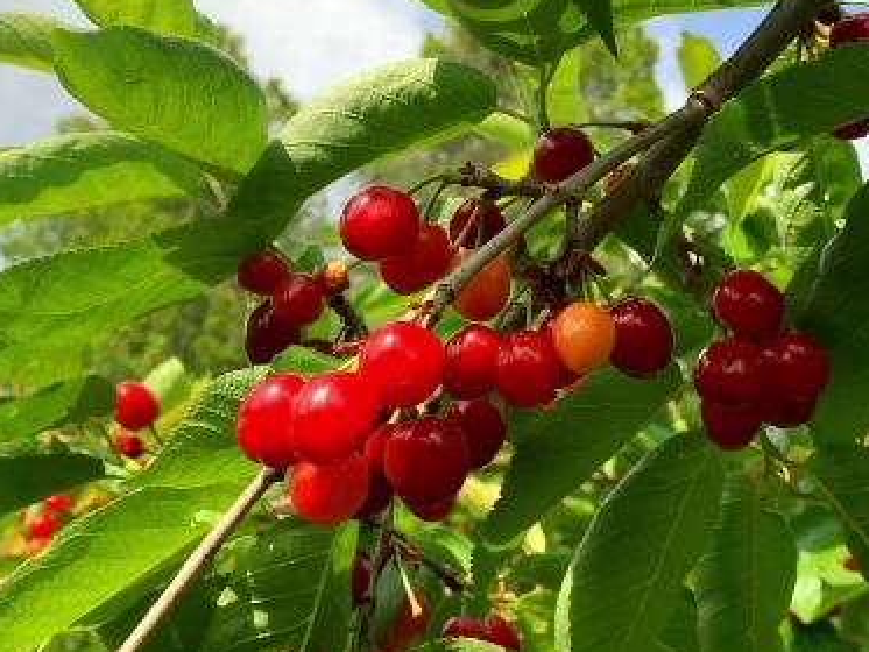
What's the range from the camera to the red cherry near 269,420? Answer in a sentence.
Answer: I'd estimate 14 inches.
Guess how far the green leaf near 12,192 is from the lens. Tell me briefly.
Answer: About 17 inches.
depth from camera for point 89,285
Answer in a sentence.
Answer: Point 89,285 sits about 16 inches away.
